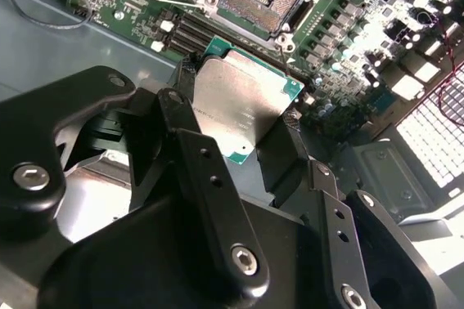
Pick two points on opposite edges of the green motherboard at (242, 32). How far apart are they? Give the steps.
Actual size: about 29.4 cm
Opposite edges: (114, 32), (460, 32)
Size in pixels = 460 - 114 = 346 px
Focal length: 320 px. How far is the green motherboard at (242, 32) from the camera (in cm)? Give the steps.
Depth = focal length * actual size / size in pixels = 320 * 29.4 / 346 = 27.2 cm
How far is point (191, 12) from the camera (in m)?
0.28
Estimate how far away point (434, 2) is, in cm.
26.6
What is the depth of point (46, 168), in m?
0.07
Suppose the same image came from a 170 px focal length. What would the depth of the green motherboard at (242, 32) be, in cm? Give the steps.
Depth = focal length * actual size / size in pixels = 170 * 29.4 / 346 = 14.4 cm
